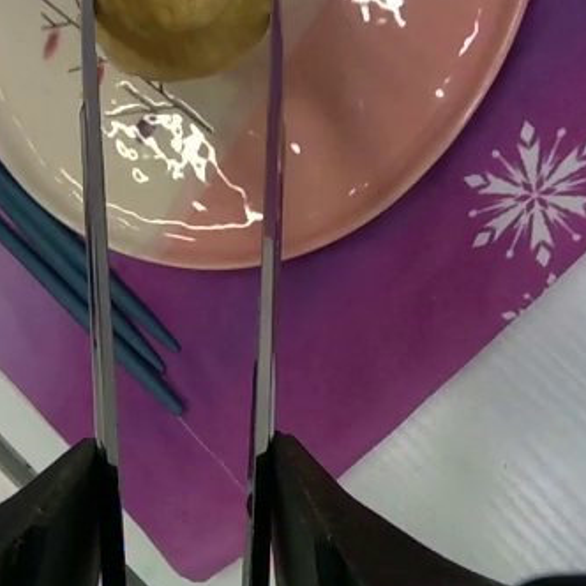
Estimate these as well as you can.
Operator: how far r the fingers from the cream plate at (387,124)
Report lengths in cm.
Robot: The Euclidean distance from the gripper fingertips to the cream plate at (387,124) is 13.4 centimetres.
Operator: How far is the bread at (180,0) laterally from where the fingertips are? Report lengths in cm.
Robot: Measured left/right from the fingertips, the bread at (180,0) sits 0.4 centimetres to the left.
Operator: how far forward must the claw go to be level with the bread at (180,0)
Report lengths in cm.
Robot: The bread at (180,0) lies ahead of the gripper tips, along the gripper axis, by 12.8 centimetres.
